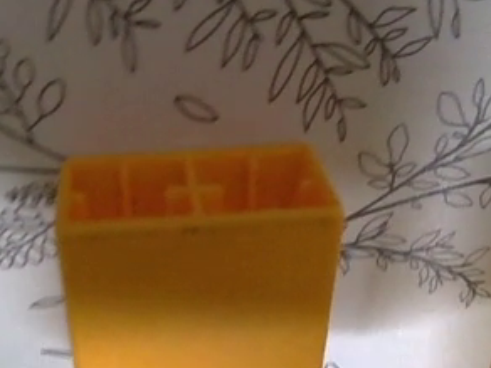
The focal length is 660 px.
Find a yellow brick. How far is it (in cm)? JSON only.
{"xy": [200, 252], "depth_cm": 7.2}
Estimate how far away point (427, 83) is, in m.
0.08
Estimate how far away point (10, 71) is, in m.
0.08
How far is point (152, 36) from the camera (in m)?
0.07
